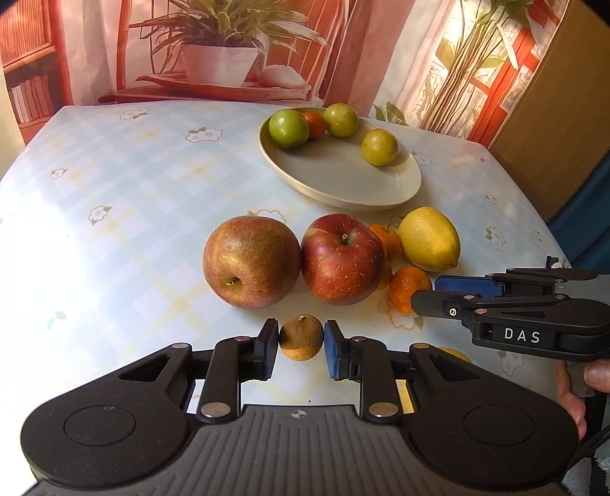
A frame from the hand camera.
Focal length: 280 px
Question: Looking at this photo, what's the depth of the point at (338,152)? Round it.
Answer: 33 centimeters

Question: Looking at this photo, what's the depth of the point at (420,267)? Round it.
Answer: 24 centimeters

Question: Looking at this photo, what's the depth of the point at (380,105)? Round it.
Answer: 54 centimeters

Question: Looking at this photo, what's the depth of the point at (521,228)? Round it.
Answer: 35 centimeters

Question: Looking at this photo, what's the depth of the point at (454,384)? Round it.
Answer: 6 centimeters

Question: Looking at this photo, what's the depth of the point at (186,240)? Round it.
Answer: 23 centimeters

